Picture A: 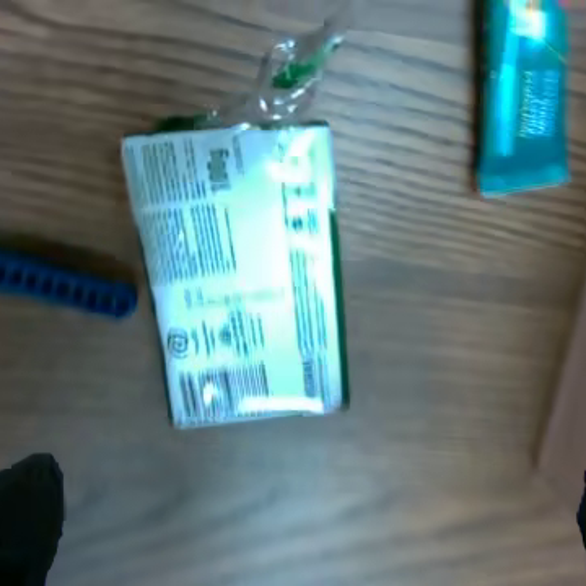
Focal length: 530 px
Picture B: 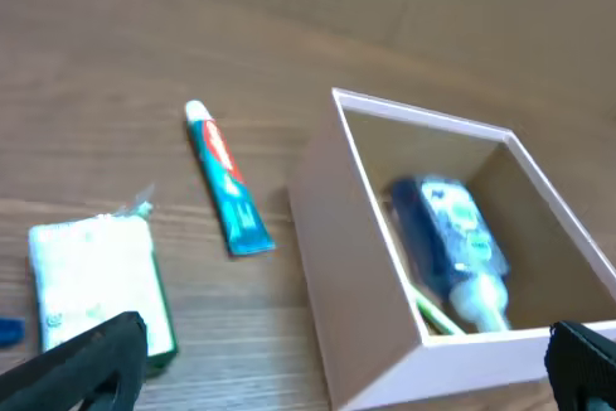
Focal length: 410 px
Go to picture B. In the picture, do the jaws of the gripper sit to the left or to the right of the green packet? right
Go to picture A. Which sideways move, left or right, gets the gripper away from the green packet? left
